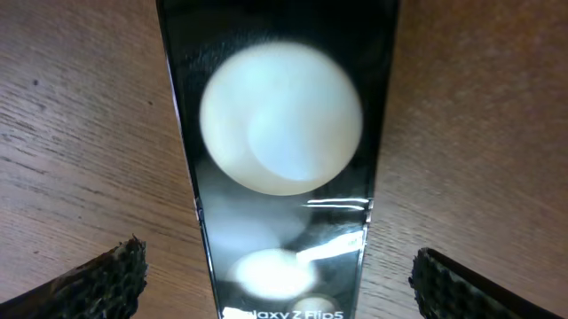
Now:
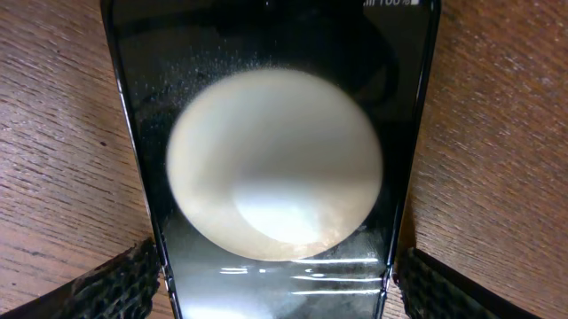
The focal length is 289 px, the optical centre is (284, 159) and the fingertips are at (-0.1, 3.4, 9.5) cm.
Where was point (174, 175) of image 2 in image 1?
[205, 126]
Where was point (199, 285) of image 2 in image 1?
[223, 214]
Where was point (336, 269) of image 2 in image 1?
[329, 202]
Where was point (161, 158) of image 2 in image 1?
[196, 112]
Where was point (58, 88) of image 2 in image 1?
[118, 60]
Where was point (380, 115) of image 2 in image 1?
[360, 79]
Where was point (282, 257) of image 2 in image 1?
[288, 192]
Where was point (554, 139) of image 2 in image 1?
[500, 99]
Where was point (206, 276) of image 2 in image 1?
[228, 206]
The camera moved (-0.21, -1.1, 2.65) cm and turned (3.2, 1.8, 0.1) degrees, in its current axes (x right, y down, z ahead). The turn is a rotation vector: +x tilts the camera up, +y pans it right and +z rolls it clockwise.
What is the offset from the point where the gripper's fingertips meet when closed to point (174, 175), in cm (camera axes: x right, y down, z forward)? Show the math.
Match in image 1: (205, 126)
Lens distortion: small
Corrected for the turn = (205, 126) rotated by (-3.2, -1.8, -0.1) degrees = (196, 142)
Shift in y = 142 - 175 = -33 px
Pixels from centre = 142 - 159 = -17 px
Depth = (focal length * move down - pixels from centre * move ahead) / shift = (289 * (-1.1) - (-17) * 2.65) / (-33) = (-317.9 - (-45.05)) / (-33) = -272.85 / (-33) = 8.3 cm
Right of the camera = (x - centre x) * depth / focal length = (174 - 284) * 8.3 / 289 = -3.2 cm
Down from the camera = (y - centre y) * depth / focal length = (175 - 159) * 8.3 / 289 = 0.5 cm
Offset = (right, down, depth) - fingertips = (-3.2, 0.5, 8.3) - (-0.1, 3.4, 9.5) = (-3.1, -2.9, -1.2) cm
If I closed now, would that point be between the fingertips? no
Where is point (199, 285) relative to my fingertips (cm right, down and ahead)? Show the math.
Match in image 1: (223, 214)
Lens distortion: small
Corrected for the turn = (223, 214) rotated by (-3.2, -1.8, -0.1) degrees = (213, 232)
Shift in y = 232 - 285 = -53 px
Pixels from centre = 232 - 159 = 73 px
Depth = (focal length * move down - pixels from centre * move ahead) / shift = (289 * (-1.1) - 73 * 2.65) / (-53) = (-317.9 - 193.45) / (-53) = -511.35 / (-53) = 9.6 cm
Right of the camera = (x - centre x) * depth / focal length = (199 - 284) * 9.6 / 289 = -2.8 cm
Down from the camera = (y - centre y) * depth / focal length = (285 - 159) * 9.6 / 289 = 4.2 cm
Offset = (right, down, depth) - fingertips = (-2.8, 4.2, 9.6) - (-0.1, 3.4, 9.5) = (-2.7, 0.8, 0.1) cm
If I closed now, would that point be between the fingertips? maybe
